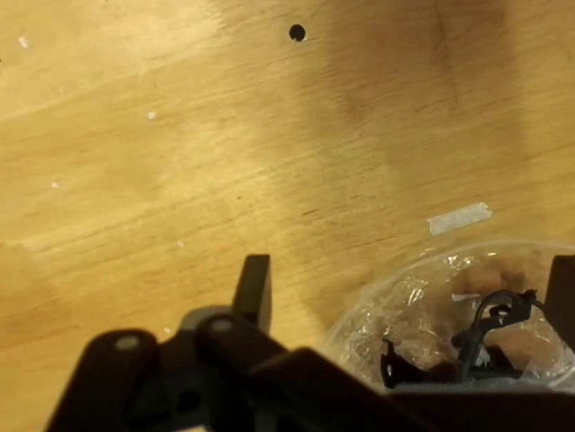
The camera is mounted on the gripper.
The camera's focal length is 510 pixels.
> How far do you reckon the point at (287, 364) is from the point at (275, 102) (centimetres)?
25.3 cm
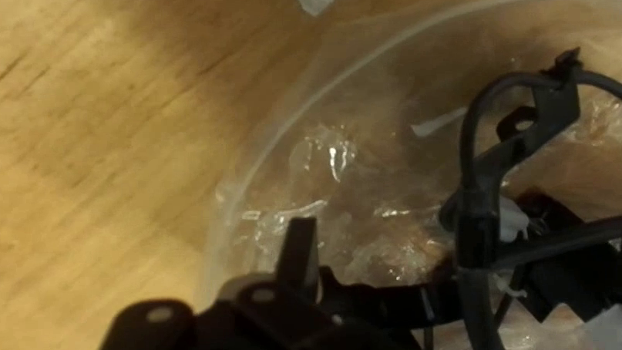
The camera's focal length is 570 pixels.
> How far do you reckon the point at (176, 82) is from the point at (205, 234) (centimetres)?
5.7 cm
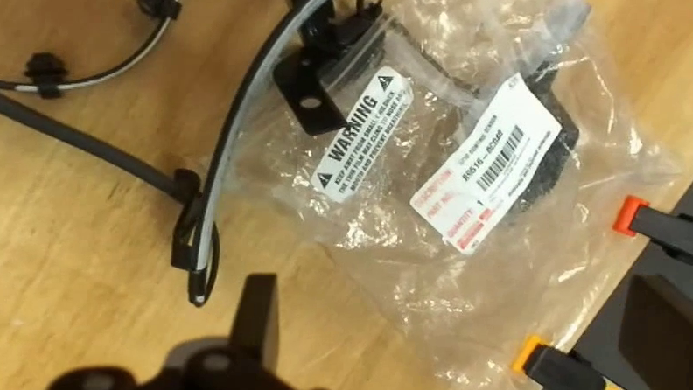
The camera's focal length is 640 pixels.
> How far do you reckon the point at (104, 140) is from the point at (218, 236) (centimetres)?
8.3 cm
